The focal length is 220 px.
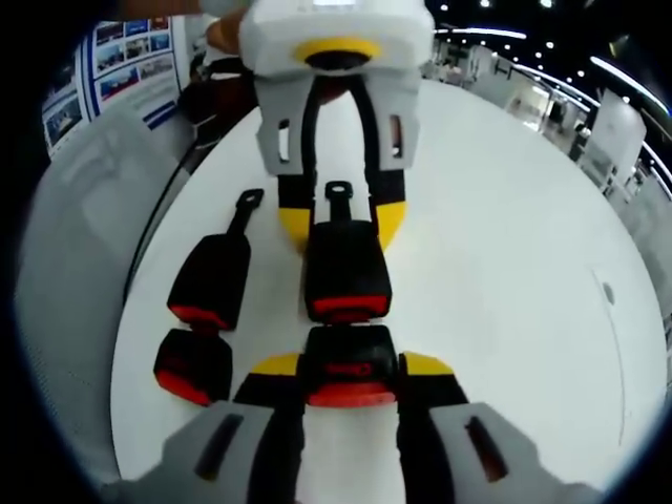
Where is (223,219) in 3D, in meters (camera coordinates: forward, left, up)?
(0.205, 0.125, 0.038)

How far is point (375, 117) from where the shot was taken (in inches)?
4.22

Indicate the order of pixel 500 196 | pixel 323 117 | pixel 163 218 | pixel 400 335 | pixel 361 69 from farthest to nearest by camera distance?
pixel 323 117, pixel 500 196, pixel 163 218, pixel 400 335, pixel 361 69

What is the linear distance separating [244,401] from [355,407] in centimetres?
7.5

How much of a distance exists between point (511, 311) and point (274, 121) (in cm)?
22.3

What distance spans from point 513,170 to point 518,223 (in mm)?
178

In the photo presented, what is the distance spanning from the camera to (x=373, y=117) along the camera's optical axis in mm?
109

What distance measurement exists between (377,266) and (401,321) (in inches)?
1.75

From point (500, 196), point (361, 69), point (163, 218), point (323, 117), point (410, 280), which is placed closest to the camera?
point (361, 69)

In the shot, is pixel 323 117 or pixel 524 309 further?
pixel 323 117

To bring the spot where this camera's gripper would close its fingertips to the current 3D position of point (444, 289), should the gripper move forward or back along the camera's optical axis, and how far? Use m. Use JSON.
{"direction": "forward", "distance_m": 0.033}

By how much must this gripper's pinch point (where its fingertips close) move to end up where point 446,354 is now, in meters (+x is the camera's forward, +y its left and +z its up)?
(0.003, -0.066, -0.004)

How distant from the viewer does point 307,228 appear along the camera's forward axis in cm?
14.9

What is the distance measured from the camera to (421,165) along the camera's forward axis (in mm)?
269

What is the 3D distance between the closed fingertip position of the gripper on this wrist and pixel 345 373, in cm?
2.7

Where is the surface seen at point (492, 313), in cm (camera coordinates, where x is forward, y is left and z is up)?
(14.4, -12.0, -4.5)

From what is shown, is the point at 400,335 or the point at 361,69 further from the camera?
the point at 400,335

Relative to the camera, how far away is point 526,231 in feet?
0.662

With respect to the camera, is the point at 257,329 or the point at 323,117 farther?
the point at 323,117

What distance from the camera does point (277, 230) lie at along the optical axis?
194 mm

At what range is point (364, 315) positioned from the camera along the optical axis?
0.131 metres

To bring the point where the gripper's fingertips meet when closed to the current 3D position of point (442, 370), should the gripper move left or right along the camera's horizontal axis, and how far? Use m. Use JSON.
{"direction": "right", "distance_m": 0.039}

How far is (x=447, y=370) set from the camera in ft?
0.261

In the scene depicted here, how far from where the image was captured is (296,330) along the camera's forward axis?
0.141m

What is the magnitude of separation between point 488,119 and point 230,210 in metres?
0.821

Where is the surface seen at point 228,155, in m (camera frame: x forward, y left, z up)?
(0.295, 0.184, 0.162)

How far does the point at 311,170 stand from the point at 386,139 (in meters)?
0.050
